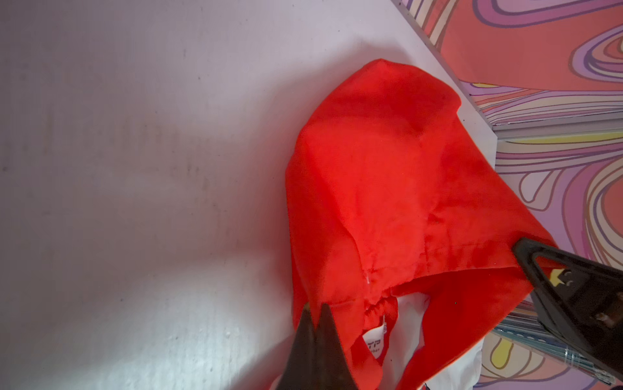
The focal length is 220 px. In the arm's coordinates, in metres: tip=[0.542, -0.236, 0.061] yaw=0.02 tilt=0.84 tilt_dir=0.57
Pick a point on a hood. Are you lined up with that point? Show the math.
Hood: pixel (387, 186)
Spot straight below the gripper: (265, 284)
Gap right in the picture ≈ 0.092 m
Gap up in the picture ≈ 0.049 m
Picture right, in the arm's axes = (cos(yaw), sin(yaw)) = (cos(0.02), sin(0.02)) = (1.000, 0.020)
Picture up, in the arm's axes = (-sin(yaw), cos(yaw)) = (-0.020, 1.000)
Move = gap right × picture right + gap up × picture up = 0.092 × (1.000, 0.020) + 0.049 × (-0.020, 1.000) = (0.091, 0.051) m
Goal = tip + move = (0.542, -0.236) + (0.091, 0.051) = (0.633, -0.185) m
Distance to move = √(0.091² + 0.051²) = 0.104 m
Lined up (within 0.02 m)? 0.104 ≥ 0.02, so no
